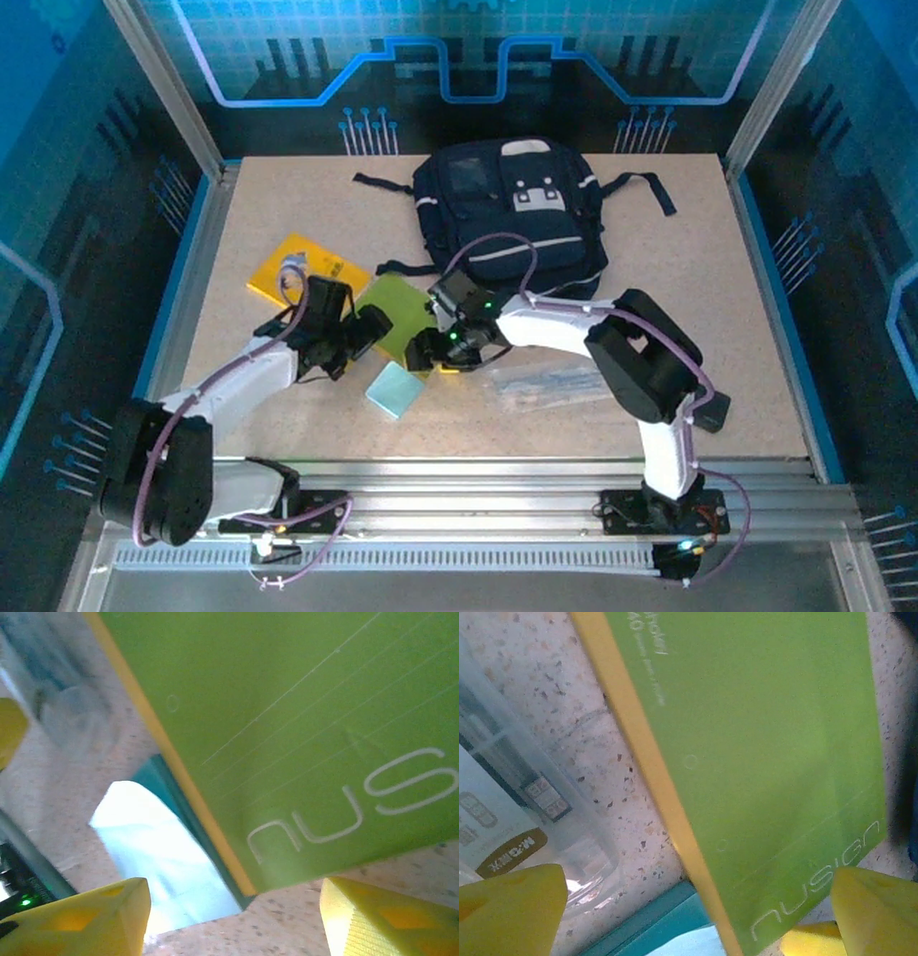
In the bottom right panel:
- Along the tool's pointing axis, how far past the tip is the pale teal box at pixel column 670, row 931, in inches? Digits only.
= 0.9
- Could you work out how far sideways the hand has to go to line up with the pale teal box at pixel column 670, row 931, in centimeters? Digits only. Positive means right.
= -1.2
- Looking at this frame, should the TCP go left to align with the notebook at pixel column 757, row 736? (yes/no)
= No.
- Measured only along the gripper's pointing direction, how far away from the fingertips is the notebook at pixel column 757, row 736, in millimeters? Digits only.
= 80
